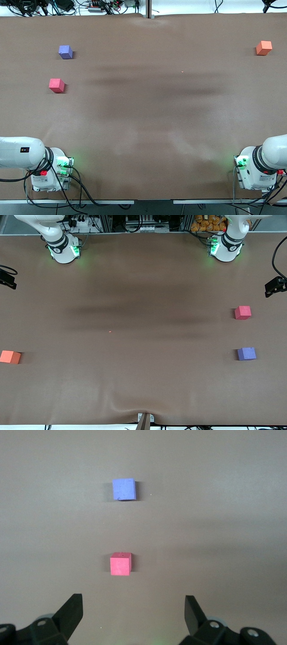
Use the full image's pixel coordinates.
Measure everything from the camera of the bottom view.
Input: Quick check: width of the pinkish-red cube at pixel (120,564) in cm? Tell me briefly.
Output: The physical width of the pinkish-red cube at pixel (120,564) comes out to 6.7 cm.
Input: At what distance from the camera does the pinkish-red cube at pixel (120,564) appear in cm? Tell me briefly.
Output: The pinkish-red cube at pixel (120,564) sits 55.0 cm from the camera.
